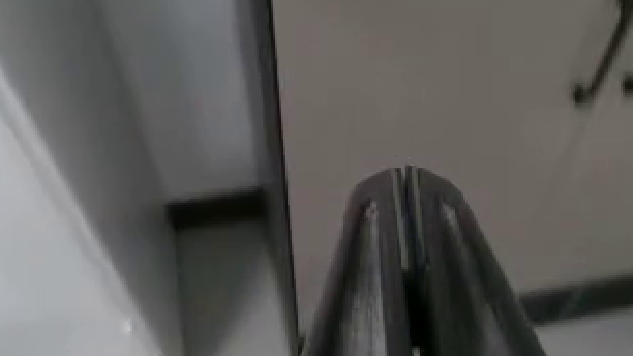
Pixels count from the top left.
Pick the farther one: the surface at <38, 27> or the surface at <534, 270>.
The surface at <534, 270> is deeper.

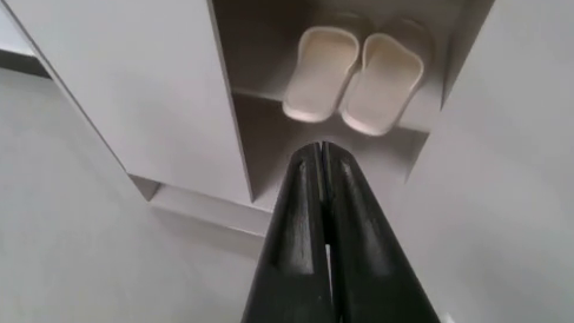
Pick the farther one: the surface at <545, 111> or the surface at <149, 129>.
The surface at <149, 129> is deeper.

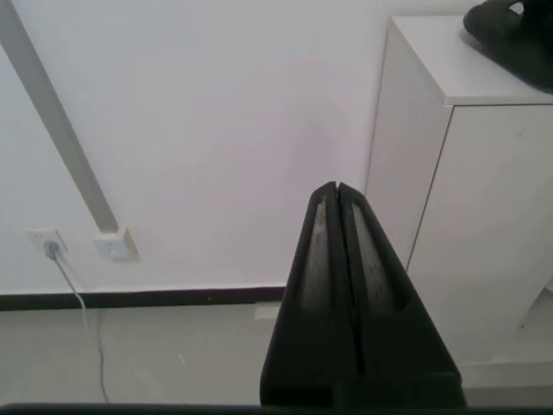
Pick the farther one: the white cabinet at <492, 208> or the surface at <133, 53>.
The surface at <133, 53> is deeper.

